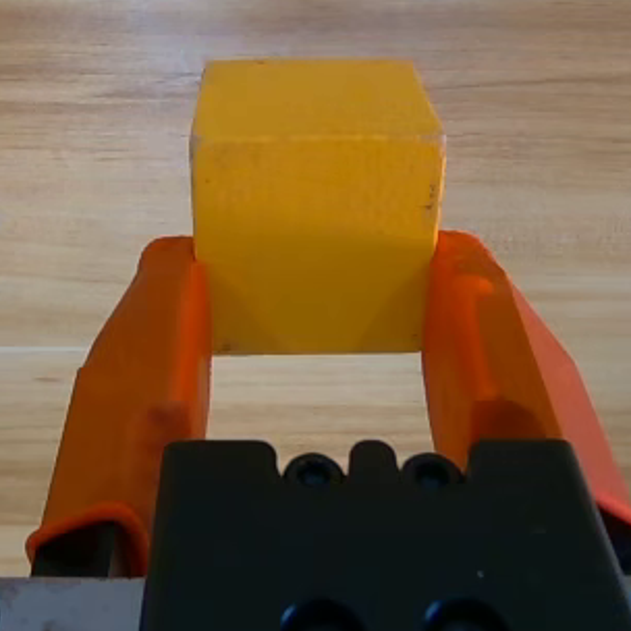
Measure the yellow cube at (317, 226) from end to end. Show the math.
True size ≈ 5.2 cm
Edge pixels: (317, 61), (317, 351)
Size in the image = 351 - 61 = 290 px
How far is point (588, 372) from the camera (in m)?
0.306
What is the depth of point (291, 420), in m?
0.313
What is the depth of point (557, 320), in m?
0.295
